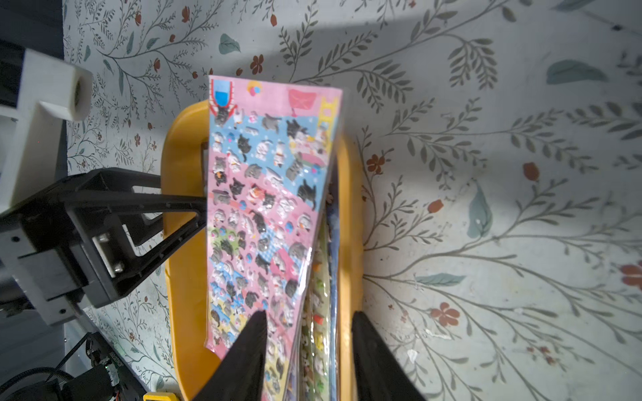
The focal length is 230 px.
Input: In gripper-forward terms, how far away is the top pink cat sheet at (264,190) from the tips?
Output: 6.2 cm
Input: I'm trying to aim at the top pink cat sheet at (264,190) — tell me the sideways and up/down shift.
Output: 2.9 cm left; 2.9 cm up
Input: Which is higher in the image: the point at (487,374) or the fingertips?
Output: the fingertips
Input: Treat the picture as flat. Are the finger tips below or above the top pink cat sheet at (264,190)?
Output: below
